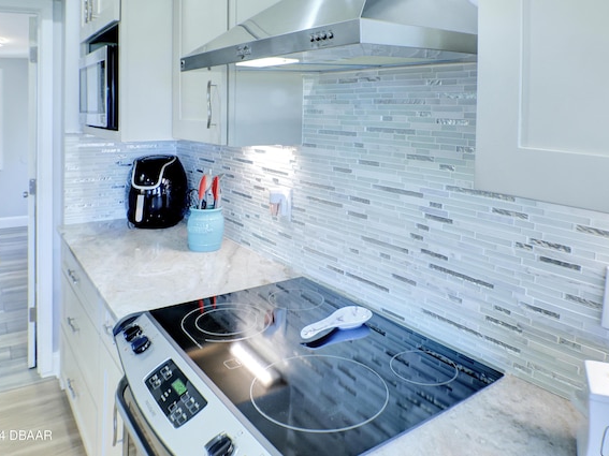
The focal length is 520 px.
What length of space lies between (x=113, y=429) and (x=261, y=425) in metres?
0.91

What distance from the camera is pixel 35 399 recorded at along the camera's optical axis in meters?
2.67

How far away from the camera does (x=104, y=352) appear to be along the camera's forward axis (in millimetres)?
1698

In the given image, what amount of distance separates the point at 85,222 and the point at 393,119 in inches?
72.7

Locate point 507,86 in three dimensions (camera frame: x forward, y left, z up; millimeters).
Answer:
(710, -279, 195)

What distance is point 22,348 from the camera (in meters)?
3.21

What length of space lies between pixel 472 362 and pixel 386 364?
200mm

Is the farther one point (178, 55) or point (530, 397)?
point (178, 55)

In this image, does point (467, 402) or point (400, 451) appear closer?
point (400, 451)

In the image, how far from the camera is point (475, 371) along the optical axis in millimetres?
1152

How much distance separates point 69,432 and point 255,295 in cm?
142

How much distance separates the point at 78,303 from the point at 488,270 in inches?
65.4

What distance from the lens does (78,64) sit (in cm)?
253

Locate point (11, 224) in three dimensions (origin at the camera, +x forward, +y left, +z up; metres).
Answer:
(6.65, 3.74, 0.04)

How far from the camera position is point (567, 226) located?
100 centimetres

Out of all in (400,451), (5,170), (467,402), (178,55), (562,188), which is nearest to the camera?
(562,188)

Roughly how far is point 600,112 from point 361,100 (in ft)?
2.94

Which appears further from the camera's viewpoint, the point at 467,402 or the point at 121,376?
the point at 121,376

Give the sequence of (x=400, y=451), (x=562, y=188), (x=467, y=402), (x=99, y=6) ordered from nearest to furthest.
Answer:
1. (x=562, y=188)
2. (x=400, y=451)
3. (x=467, y=402)
4. (x=99, y=6)

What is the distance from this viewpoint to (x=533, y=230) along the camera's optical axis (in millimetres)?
1059

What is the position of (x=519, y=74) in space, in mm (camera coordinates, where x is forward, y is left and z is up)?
(695, -290, 207)

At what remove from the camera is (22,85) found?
6565 mm

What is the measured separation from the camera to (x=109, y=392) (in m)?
1.65
